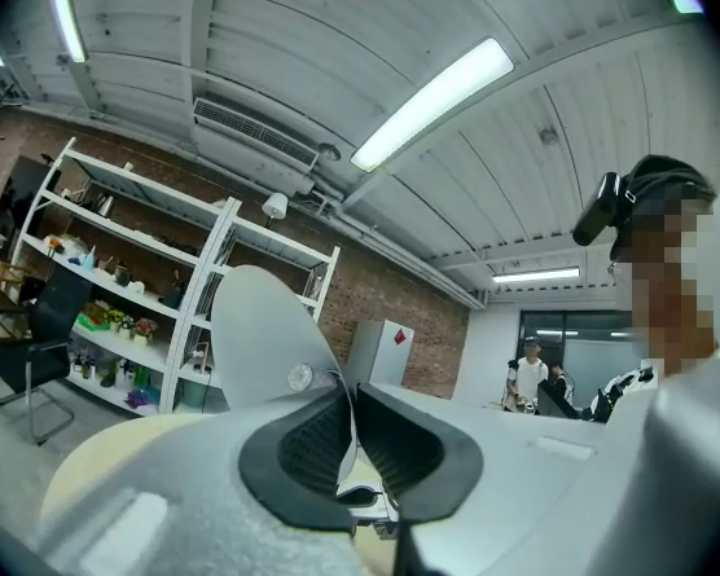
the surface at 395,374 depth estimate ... 2101 millimeters.
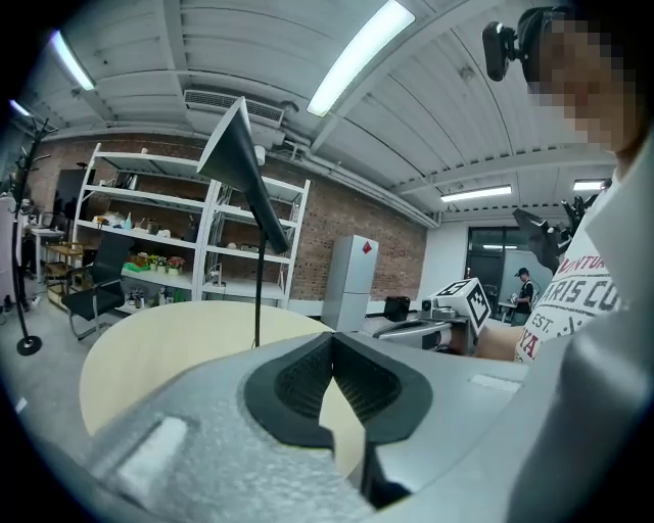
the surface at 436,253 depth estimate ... 3571 millimeters.
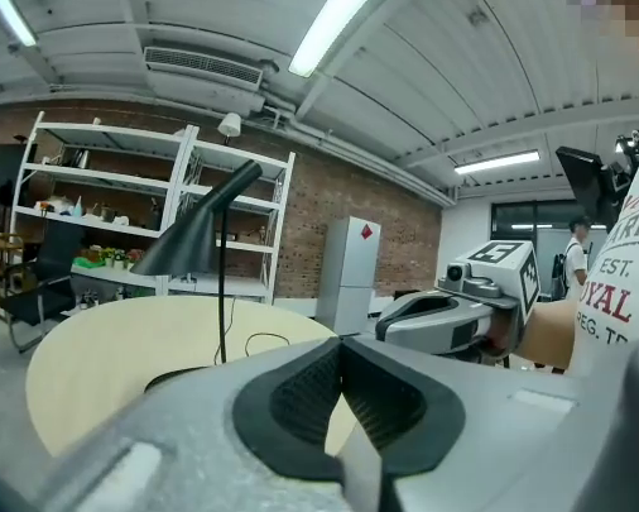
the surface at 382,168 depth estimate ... 2615 millimeters.
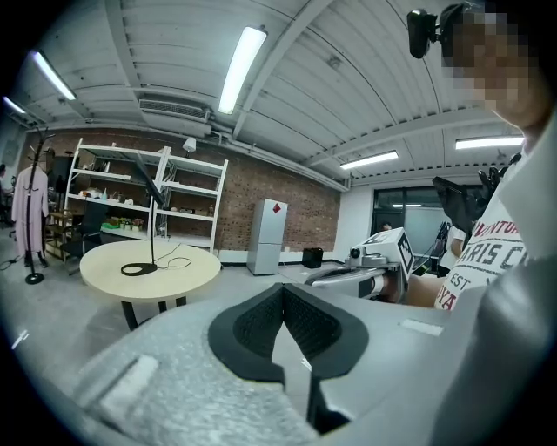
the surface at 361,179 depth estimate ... 3439 millimeters.
